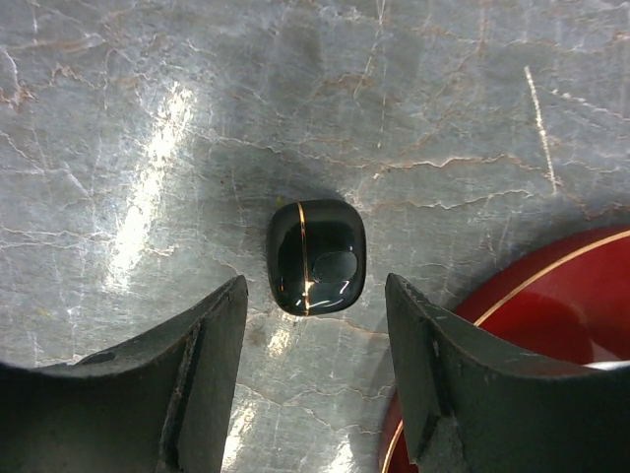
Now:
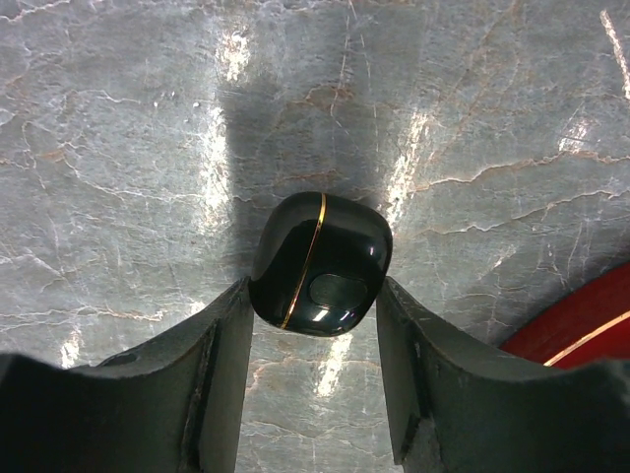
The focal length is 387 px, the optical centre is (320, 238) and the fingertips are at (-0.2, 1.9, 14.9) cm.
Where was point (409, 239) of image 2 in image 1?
[392, 207]
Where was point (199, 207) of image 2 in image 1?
[236, 151]
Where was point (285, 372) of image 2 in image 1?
[271, 326]
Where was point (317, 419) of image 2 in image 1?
[288, 382]
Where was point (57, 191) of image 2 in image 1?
[116, 114]
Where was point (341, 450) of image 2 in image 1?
[303, 421]
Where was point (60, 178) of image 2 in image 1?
[124, 103]
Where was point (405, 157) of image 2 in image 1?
[399, 139]
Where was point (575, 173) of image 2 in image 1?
[507, 174]
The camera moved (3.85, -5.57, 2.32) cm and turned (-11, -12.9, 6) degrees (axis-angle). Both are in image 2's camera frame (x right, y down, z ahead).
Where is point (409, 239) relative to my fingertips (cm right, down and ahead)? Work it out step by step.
Match in image 1: (392, 207)
Lens distortion: small
Corrected for the turn = (392, 207) rotated by (11, 12.9, -6) degrees = (484, 112)
Shift in y = 112 - 239 = -127 px
Pixels from centre = 112 - 238 = -126 px
Depth = (focal length · move down - pixels from centre · move ahead) / shift = (387 · (-5.57) - (-126) · 2.32) / (-127) = (-2155.59 - (-292.32)) / (-127) = -1863.27 / (-127) = 14.7 cm
Right of the camera = (x - centre x) · depth / focal length = (409 - 320) · 14.7 / 387 = 3.4 cm
Down from the camera = (y - centre y) · depth / focal length = (239 - 238) · 14.7 / 387 = 0.0 cm
Offset = (right, down, depth) - fingertips = (3.4, 0.0, 14.7) - (-0.2, 1.9, 14.9) = (3.6, -1.9, -0.2) cm
If I closed now, would that point be between the fingertips? maybe
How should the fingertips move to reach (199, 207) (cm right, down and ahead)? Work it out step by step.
Match in image 1: (236, 151)
Lens distortion: small
Corrected for the turn = (236, 151) rotated by (11, 12.9, -6) degrees = (309, 77)
Shift in y = 77 - 207 = -130 px
Pixels from centre = 77 - 238 = -161 px
Depth = (focal length · move down - pixels from centre · move ahead) / shift = (387 · (-5.57) - (-161) · 2.32) / (-130) = (-2155.59 - (-373.52)) / (-130) = -1782.07 / (-130) = 13.7 cm
Right of the camera = (x - centre x) · depth / focal length = (199 - 320) · 13.7 / 387 = -4.3 cm
Down from the camera = (y - centre y) · depth / focal length = (207 - 238) · 13.7 / 387 = -1.1 cm
Offset = (right, down, depth) - fingertips = (-4.3, -1.1, 13.7) - (-0.2, 1.9, 14.9) = (-4.1, -3.0, -1.2) cm
If I closed now, would that point be between the fingertips? no
